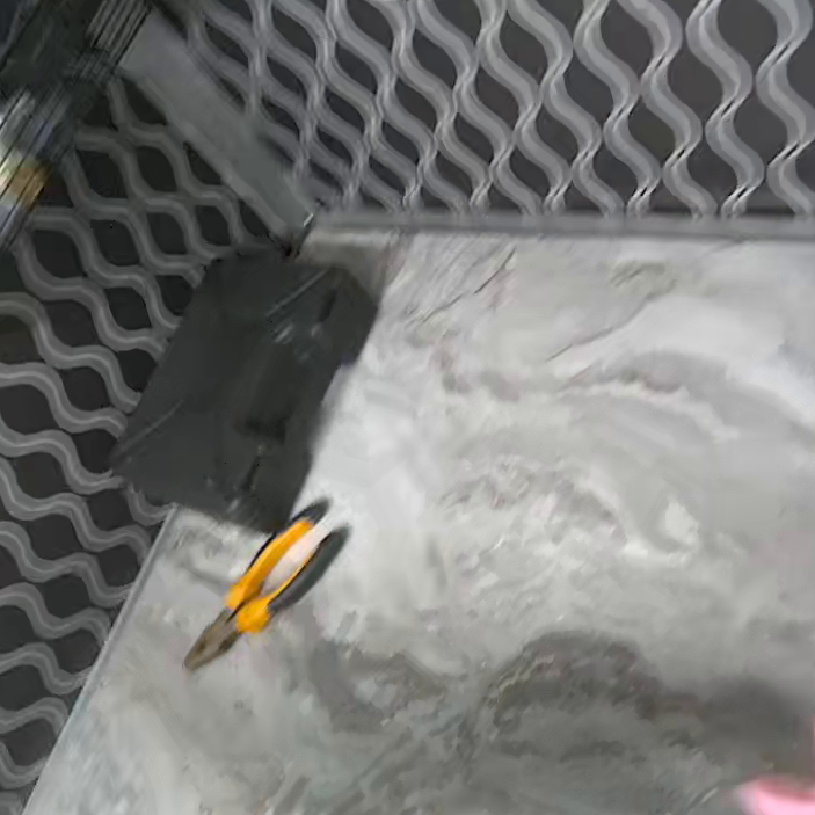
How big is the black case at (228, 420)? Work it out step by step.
Real span ≈ 22.7 cm
Edge pixels: (192, 507), (295, 263)
Apparent span = √((295 - 192)² + (507 - 263)²) = 265 px
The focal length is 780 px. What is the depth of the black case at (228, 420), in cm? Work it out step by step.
Depth = focal length × real span / apparent span = 780 × 22.7 / 265 = 66.8 cm
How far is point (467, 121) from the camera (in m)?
0.675
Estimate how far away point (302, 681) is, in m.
0.605
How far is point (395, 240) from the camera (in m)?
0.782
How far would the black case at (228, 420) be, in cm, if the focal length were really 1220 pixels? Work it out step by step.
Depth = focal length × real span / apparent span = 1220 × 22.7 / 265 = 104.5 cm
